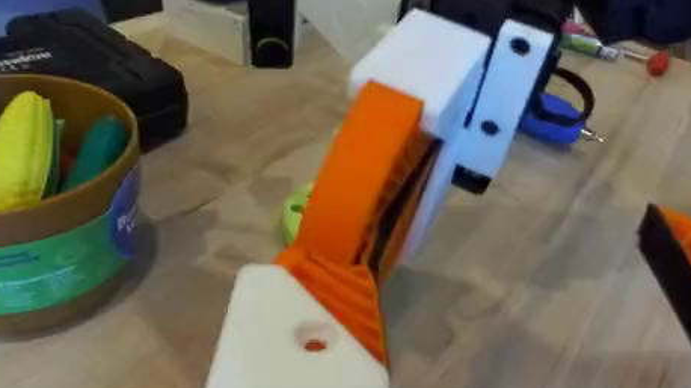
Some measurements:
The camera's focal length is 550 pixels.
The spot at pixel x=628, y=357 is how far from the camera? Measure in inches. 13.9 inches
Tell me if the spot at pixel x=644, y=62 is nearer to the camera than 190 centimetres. yep
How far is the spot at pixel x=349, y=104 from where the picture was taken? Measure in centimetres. 57.9 centimetres
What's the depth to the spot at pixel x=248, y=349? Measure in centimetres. 10.5 centimetres
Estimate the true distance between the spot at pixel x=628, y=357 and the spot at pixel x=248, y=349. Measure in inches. 13.1 inches
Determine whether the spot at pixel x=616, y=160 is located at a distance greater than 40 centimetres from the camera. yep
